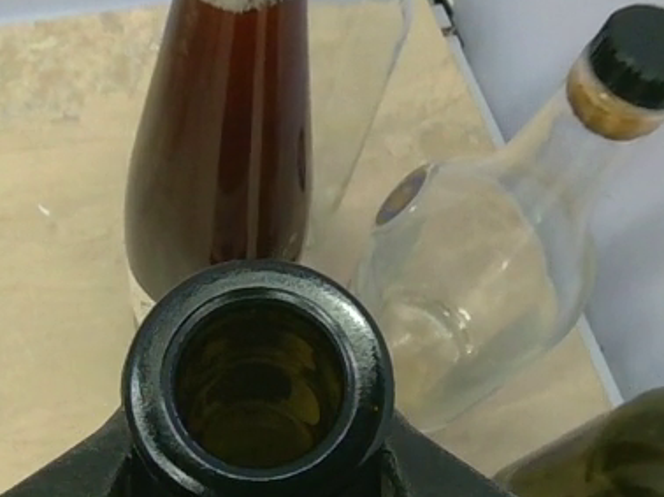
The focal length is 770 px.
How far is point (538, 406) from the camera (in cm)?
42.6
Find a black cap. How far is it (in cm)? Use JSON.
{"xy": [649, 51], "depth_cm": 19.2}
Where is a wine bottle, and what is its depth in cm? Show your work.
Position in the image: (218, 162)
Edges: (147, 93), (309, 97)
Size in pixels = sqrt((309 - 147)^2 + (97 - 93)^2) = 162 px
Real size: about 4.8 cm
Depth = focal length * real size / size in pixels = 770 * 4.8 / 162 = 22.8 cm
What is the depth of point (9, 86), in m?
0.469
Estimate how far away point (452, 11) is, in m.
0.572
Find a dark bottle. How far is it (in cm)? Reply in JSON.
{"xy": [255, 371], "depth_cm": 12.4}
